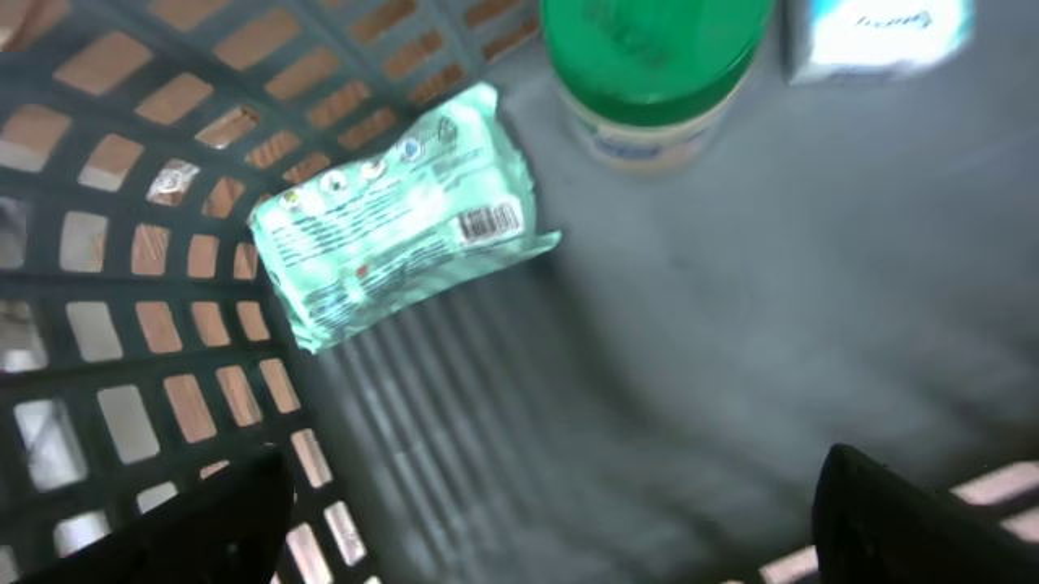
width of the green pack, in cm? -> 6.4 cm
what depth is the green pack at
Answer in cm. -> 22.3 cm
how long is the thing, the green pack
Answer in cm. -> 12.1 cm
